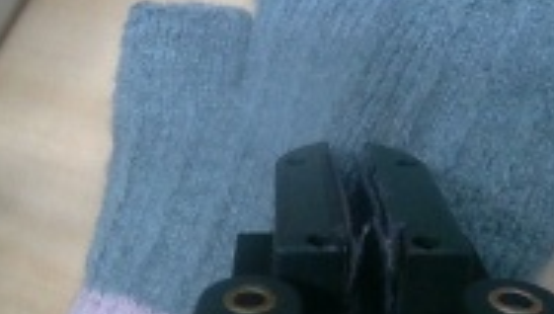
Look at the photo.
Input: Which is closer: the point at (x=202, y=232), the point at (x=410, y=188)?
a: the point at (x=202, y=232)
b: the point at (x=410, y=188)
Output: b
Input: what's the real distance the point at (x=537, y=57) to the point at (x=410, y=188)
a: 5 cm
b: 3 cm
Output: b
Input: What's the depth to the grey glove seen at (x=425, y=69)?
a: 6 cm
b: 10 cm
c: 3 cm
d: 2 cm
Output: b
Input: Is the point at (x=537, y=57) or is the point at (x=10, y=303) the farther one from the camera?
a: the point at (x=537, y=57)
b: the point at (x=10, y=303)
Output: b
